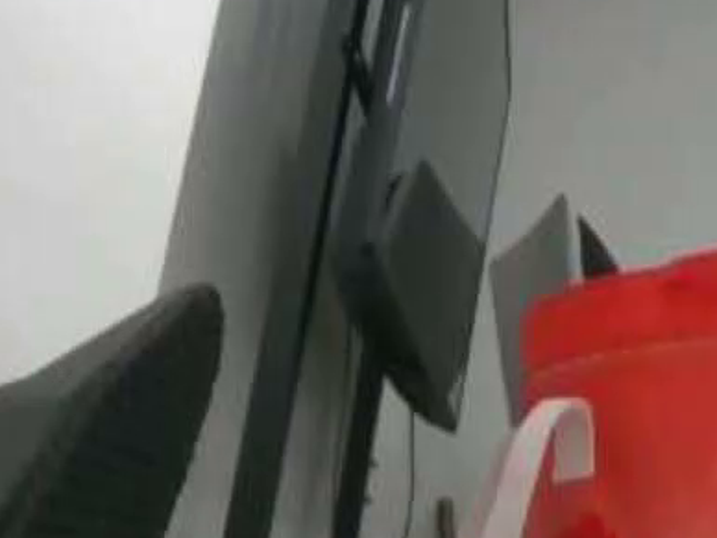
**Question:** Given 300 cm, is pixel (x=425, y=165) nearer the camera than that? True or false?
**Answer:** True.

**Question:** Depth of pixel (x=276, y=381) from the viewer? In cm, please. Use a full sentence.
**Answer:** From the lens, pixel (x=276, y=381) is about 111 cm away.

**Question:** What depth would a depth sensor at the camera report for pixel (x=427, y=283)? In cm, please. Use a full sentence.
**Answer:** Measured from the camera, pixel (x=427, y=283) is 117 cm away.

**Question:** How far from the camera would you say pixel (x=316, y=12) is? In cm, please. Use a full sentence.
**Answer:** The distance from the camera to pixel (x=316, y=12) is 136 cm.

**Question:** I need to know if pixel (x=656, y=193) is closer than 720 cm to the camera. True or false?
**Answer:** True.

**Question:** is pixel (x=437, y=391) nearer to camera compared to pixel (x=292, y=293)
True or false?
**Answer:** False.

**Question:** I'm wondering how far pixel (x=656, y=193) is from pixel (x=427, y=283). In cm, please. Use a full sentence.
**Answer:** Pixel (x=656, y=193) lies at a distance from pixel (x=427, y=283) of about 196 cm.

